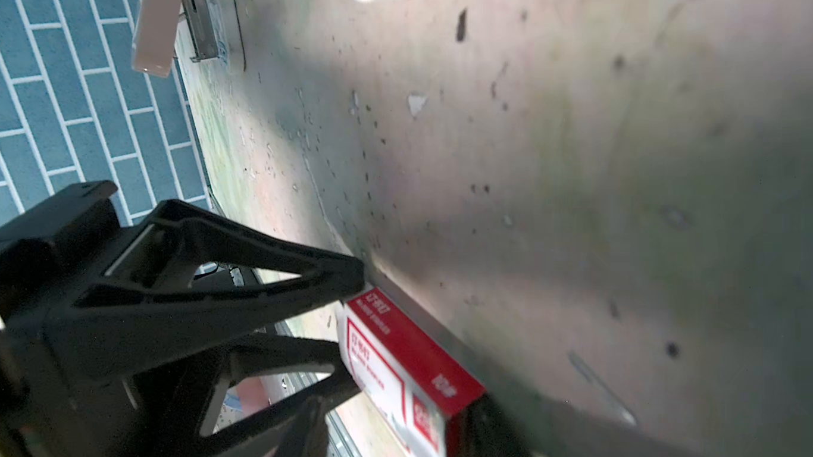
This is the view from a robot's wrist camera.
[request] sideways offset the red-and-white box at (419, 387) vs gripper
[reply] 0.007m right.
